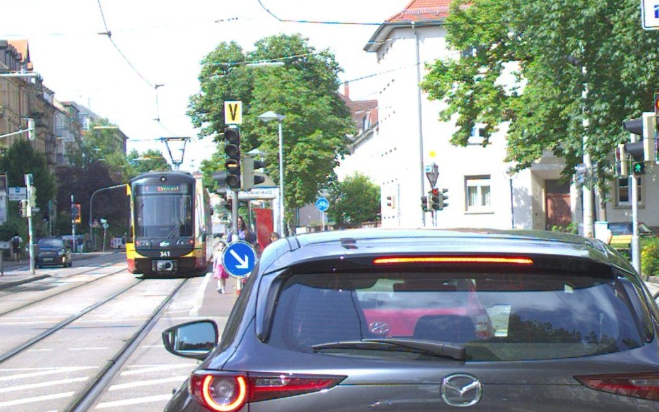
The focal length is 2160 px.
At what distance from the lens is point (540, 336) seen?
260 inches

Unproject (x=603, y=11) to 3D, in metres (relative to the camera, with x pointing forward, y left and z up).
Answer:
(44.78, -5.69, 4.02)

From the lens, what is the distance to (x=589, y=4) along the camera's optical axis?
45204 millimetres

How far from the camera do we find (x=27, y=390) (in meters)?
20.8

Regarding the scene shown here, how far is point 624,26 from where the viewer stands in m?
46.6

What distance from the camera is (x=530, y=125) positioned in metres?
74.7

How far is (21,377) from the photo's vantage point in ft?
74.2

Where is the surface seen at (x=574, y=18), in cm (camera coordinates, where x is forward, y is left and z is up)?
(4600, -522, 397)

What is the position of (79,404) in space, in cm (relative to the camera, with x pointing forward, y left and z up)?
(1894, 219, -172)

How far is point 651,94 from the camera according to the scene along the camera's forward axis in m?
46.0

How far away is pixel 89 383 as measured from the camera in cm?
2134

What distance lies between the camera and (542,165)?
245 ft
